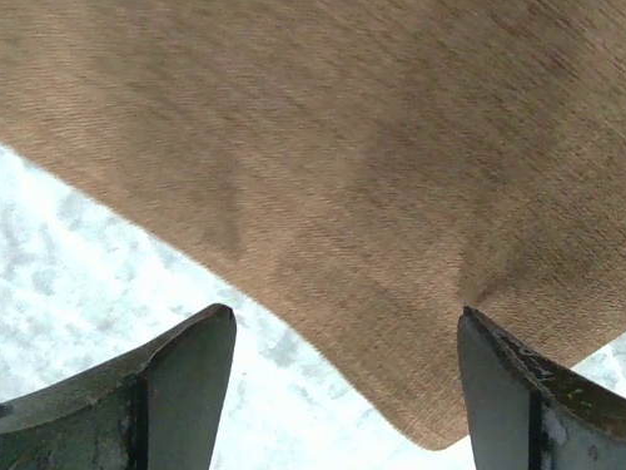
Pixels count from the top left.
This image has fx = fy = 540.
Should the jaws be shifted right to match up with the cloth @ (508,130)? Yes
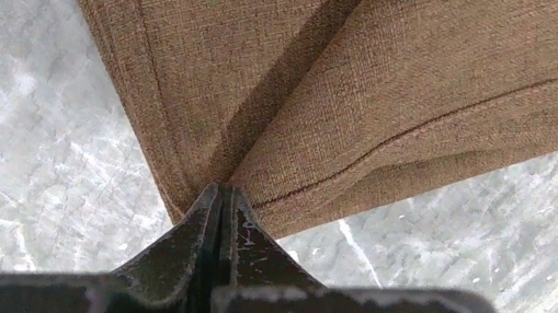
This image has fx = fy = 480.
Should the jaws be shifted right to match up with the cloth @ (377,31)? Yes
